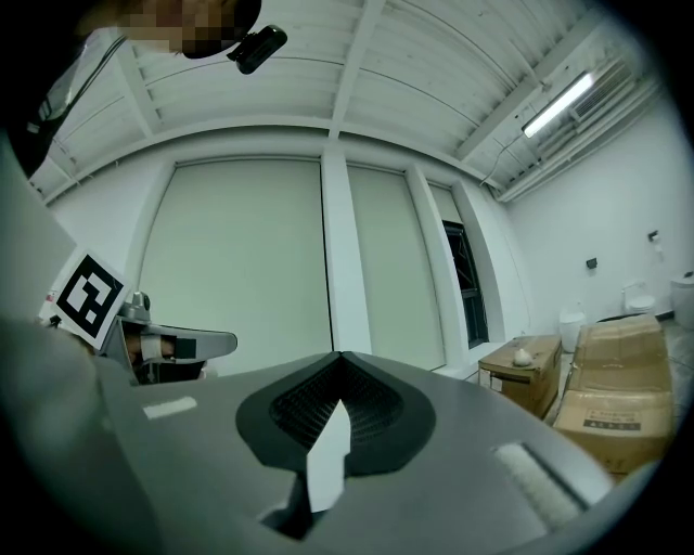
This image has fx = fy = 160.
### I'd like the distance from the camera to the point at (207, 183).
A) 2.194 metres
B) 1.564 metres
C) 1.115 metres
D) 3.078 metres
C

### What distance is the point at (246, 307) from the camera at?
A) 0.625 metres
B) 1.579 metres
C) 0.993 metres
C

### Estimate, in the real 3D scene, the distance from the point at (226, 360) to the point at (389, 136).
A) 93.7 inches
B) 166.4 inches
A

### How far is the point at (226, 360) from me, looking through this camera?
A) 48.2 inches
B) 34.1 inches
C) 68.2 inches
B

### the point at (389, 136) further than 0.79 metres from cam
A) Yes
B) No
A

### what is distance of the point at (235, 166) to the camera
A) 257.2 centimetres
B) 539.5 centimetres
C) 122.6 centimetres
C

